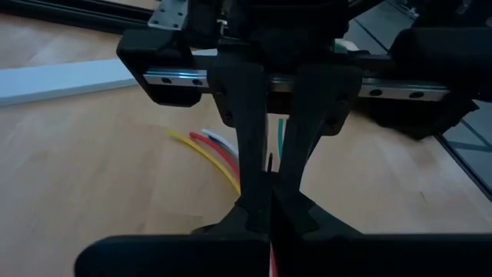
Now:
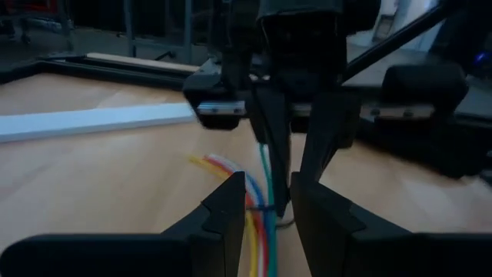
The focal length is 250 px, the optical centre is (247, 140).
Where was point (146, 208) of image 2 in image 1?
[130, 198]
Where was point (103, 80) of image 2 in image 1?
[30, 16]
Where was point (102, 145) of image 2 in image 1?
[56, 117]
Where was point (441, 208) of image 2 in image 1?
[407, 171]
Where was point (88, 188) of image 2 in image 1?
[53, 179]
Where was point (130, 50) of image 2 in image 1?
out of view
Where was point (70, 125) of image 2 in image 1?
[3, 91]
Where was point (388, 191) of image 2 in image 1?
[364, 157]
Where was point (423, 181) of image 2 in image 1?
[392, 144]
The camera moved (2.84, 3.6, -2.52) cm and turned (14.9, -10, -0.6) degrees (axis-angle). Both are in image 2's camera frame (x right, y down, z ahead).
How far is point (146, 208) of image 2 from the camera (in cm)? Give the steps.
In image 1: (130, 198)
Lens distortion: small
Without the rotation = (130, 198) rotated by (-14.9, 10, 0.6) degrees = (170, 265)
Shift in y = 265 − 208 = 57 px
Pixels from centre = 265 − 140 = 125 px
Depth = (focal length × move down − pixels from centre × move ahead) / shift = (250 × 3.6 − 125 × (-2.52)) / 57 = (900 − (-315)) / 57 = 1215 / 57 = 21.3 cm
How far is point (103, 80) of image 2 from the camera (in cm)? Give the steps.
In image 1: (30, 16)
Lens distortion: small
Without the rotation = (30, 16) rotated by (-14.9, 10, 0.6) degrees = (111, 97)
Shift in y = 97 − 80 = 17 px
Pixels from centre = 97 − 140 = -43 px
Depth = (focal length × move down − pixels from centre × move ahead) / shift = (250 × 3.6 − (-43) × (-2.52)) / 17 = (900 − 108.36) / 17 = 791.64 / 17 = 46.6 cm
